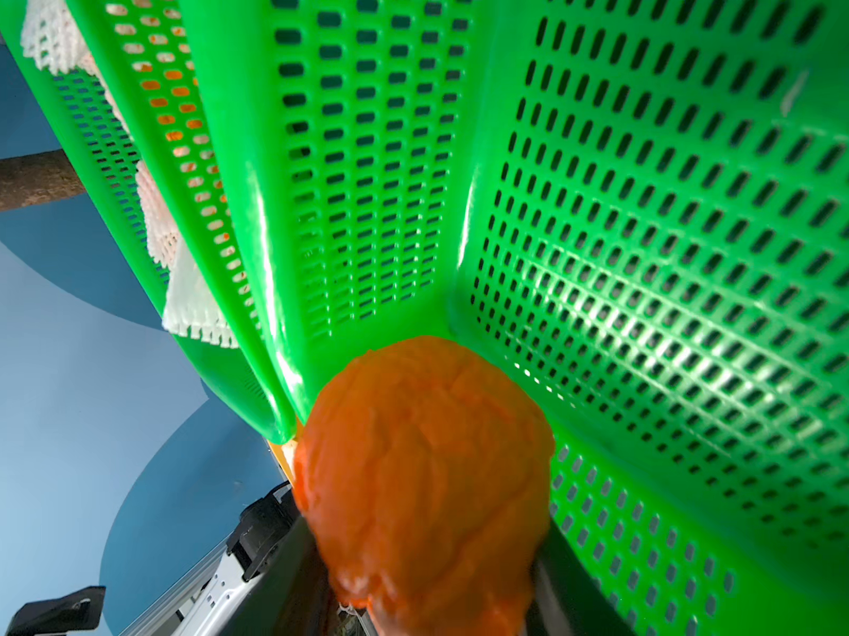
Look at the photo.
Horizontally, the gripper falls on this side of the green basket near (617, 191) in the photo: left
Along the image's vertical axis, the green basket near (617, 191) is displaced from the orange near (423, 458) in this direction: up.
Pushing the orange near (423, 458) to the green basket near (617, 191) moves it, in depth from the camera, farther
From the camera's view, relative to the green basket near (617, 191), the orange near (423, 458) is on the left.
